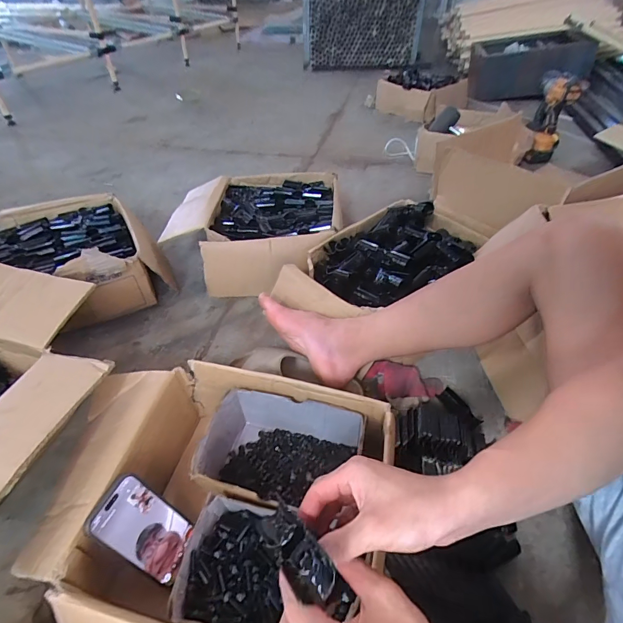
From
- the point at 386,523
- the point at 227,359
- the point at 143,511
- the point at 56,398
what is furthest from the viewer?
the point at 227,359

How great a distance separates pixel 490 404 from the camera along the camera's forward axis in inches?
26.14

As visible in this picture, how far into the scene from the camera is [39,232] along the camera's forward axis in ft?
2.963

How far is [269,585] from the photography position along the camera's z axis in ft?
1.312

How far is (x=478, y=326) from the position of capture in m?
0.558

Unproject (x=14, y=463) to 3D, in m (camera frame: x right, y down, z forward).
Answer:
(-0.339, 0.174, 0.436)

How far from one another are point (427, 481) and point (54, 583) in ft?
1.242

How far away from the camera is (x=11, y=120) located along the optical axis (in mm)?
1865

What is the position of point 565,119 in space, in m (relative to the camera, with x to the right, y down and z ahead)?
(1.149, -0.866, 1.698)

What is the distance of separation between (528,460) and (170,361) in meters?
0.635

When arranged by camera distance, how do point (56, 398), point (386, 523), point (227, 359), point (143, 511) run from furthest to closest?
1. point (227, 359)
2. point (56, 398)
3. point (143, 511)
4. point (386, 523)

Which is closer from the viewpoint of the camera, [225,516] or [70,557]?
[70,557]

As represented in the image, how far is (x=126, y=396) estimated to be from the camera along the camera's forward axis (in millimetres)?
557

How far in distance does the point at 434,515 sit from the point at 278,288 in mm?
551

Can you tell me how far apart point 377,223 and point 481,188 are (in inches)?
11.37

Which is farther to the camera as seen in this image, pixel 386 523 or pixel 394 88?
pixel 394 88

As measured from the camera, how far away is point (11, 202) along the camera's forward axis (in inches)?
51.56

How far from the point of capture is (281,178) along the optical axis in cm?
108.6

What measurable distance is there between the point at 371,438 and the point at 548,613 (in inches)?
11.20

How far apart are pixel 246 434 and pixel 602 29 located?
2.652m

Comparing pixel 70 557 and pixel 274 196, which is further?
pixel 274 196

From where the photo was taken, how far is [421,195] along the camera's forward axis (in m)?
1.214

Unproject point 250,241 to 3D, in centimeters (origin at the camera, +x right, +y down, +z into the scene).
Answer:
(-13.5, -15.5, 83.7)
